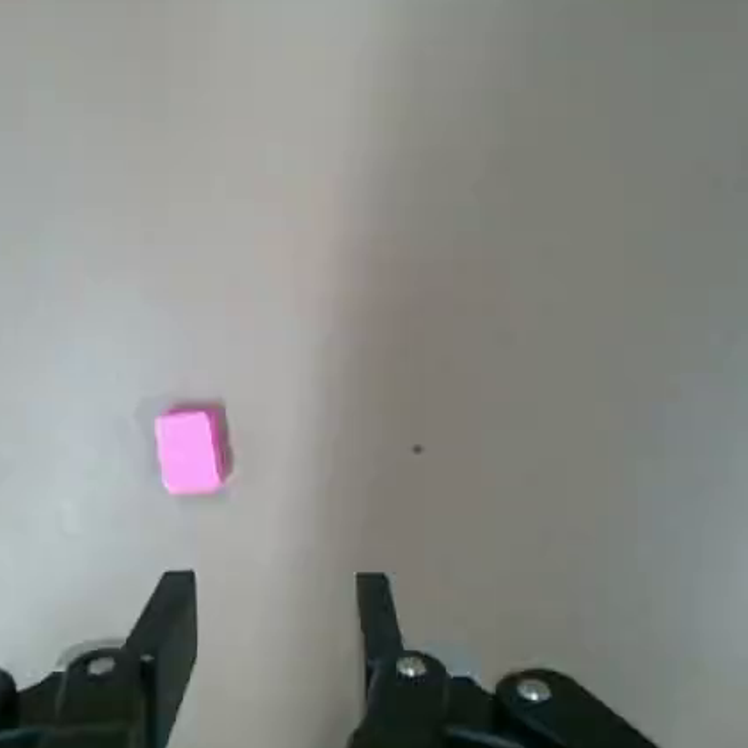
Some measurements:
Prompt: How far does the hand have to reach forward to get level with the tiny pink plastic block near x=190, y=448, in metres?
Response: 0.129 metres.

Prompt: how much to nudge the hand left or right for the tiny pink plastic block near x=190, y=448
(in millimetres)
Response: Left by 44 millimetres.

